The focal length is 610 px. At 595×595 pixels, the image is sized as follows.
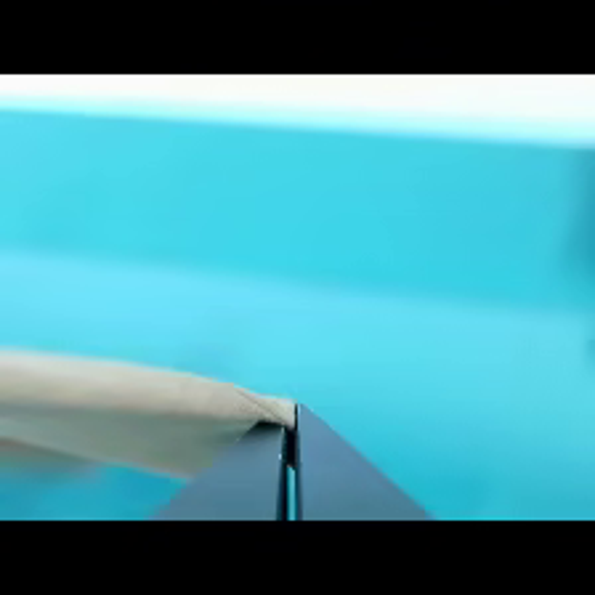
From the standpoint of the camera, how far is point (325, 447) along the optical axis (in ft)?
0.443

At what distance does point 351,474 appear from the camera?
0.121 metres

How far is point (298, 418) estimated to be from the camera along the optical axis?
0.156m

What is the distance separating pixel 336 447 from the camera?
0.136 metres

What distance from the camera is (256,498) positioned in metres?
0.111

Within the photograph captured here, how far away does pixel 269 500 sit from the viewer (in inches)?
4.42

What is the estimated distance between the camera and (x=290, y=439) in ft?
0.485

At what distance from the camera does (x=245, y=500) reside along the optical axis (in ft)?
0.359
